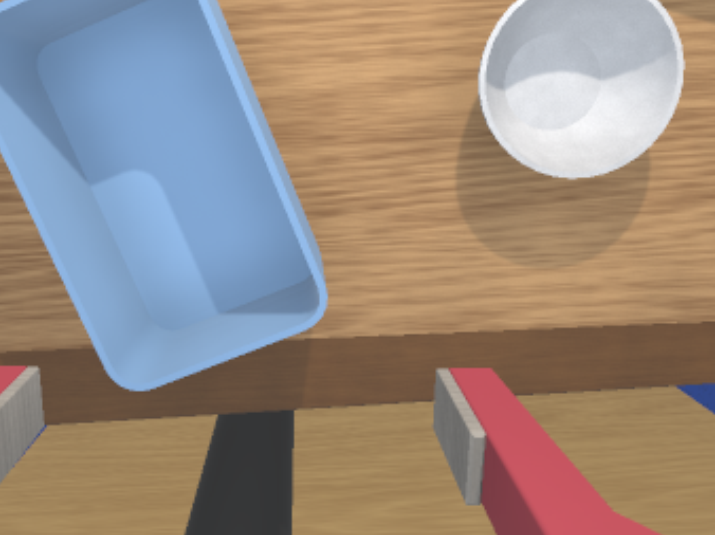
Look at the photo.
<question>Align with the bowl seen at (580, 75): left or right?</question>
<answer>right</answer>
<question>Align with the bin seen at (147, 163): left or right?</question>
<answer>left</answer>
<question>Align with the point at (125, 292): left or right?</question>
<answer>left</answer>
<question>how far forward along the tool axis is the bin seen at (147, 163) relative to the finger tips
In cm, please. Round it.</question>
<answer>22</answer>
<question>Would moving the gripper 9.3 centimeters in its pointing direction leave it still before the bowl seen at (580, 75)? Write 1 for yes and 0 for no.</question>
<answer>1</answer>
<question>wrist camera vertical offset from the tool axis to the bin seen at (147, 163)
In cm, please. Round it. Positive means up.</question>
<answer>2</answer>
